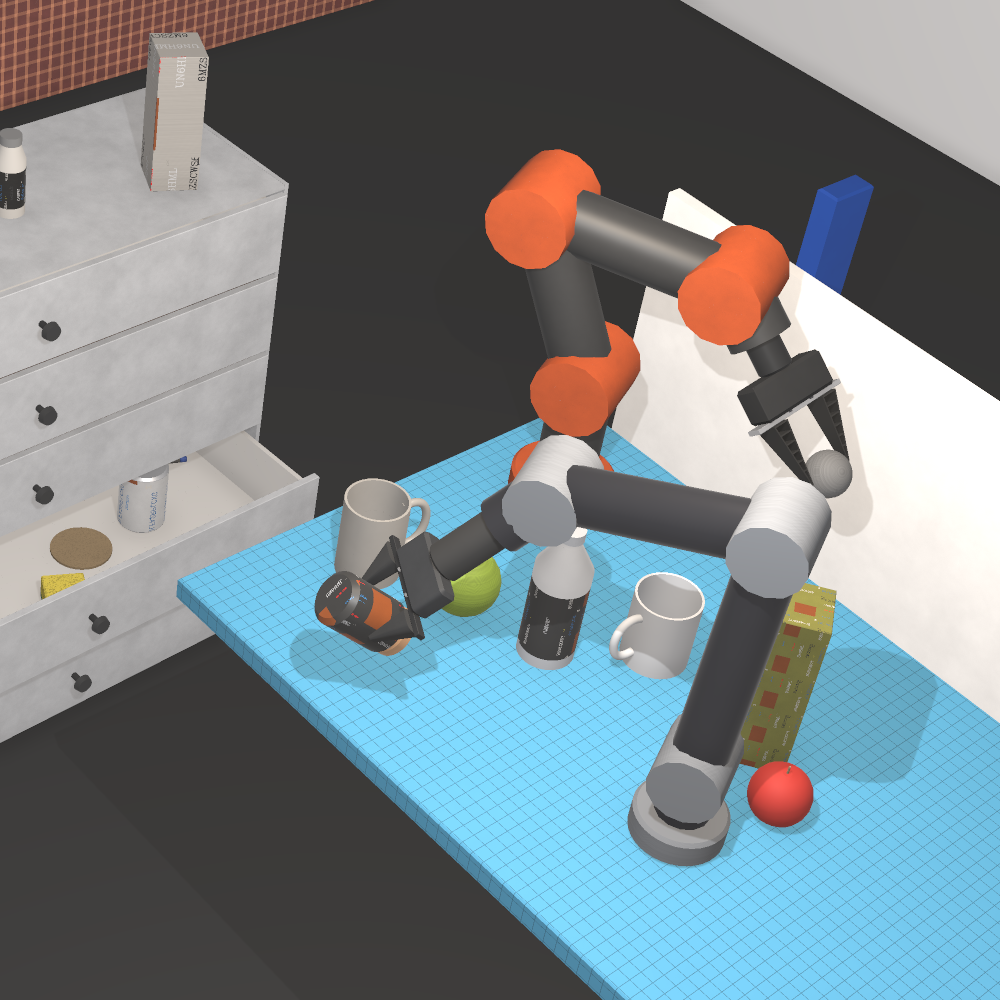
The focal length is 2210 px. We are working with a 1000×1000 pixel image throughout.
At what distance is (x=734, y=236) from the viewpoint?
252.4 centimetres

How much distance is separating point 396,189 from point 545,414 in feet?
6.877

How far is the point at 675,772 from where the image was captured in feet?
7.295

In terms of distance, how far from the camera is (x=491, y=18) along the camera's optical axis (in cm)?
528.9

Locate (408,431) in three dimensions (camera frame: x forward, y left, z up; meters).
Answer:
(3.988, 0.165, 0.124)

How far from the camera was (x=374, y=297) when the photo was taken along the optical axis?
4300 millimetres

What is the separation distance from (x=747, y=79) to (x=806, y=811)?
322.7 cm

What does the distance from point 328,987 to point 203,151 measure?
1.213 meters

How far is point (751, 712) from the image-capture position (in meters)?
2.373

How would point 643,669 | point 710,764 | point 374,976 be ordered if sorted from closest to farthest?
point 710,764 → point 643,669 → point 374,976

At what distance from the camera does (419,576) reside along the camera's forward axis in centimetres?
227.7

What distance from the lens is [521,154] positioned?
15.799ft

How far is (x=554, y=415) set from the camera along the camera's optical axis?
2611mm

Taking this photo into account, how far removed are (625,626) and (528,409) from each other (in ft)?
5.497

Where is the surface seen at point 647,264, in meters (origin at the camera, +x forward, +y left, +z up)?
(2.496, -0.167, 0.266)

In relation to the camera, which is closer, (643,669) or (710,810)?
(710,810)

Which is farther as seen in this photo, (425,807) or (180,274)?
(180,274)
